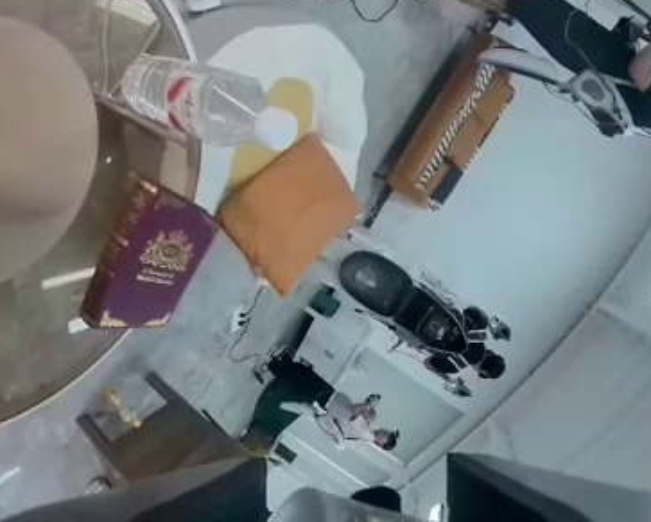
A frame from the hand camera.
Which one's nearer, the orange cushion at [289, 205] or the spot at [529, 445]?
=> the orange cushion at [289, 205]
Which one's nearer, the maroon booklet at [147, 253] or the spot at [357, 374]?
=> the maroon booklet at [147, 253]
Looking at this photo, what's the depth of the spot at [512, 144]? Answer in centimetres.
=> roughly 253.1 cm
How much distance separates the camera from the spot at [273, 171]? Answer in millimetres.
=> roughly 940 mm
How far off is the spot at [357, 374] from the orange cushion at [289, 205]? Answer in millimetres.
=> roughly 3129 mm
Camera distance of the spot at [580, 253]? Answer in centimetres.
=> roughly 230.2 cm
